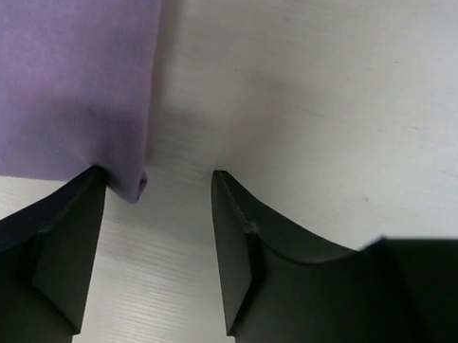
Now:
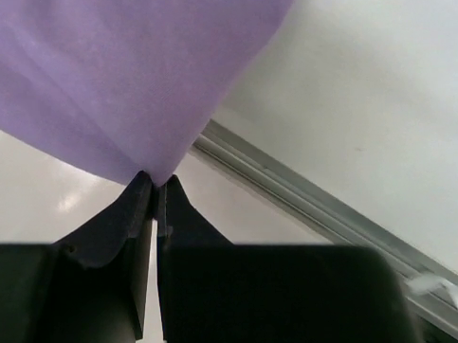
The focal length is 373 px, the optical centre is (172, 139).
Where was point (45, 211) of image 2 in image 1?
out of view
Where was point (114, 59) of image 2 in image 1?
out of view
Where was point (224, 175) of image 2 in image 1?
out of view
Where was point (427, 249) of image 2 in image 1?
out of view
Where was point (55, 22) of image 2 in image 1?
out of view
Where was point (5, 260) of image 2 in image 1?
on the gripper
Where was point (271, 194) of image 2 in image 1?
out of view
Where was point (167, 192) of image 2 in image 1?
on the gripper
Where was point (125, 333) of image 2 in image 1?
on the gripper
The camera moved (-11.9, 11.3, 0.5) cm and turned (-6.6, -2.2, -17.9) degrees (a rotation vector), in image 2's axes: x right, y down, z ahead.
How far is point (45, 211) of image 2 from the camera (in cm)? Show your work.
In image 1: out of view, so can't triangulate
Depth ≈ 39.6 cm
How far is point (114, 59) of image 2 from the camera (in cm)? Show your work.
In image 1: out of view, so can't triangulate
Depth ≈ 20.2 cm
